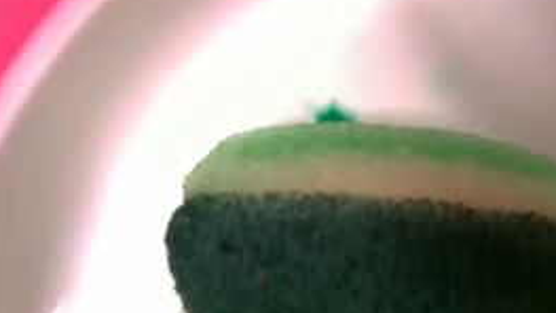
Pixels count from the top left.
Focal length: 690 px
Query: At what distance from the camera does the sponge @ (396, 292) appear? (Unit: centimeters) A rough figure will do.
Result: 8 centimeters
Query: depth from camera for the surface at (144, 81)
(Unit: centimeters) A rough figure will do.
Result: 11 centimeters
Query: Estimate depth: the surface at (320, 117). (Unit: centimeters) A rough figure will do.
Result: 11 centimeters
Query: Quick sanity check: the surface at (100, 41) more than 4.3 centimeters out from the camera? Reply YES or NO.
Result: YES
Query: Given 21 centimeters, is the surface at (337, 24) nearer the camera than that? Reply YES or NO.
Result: YES
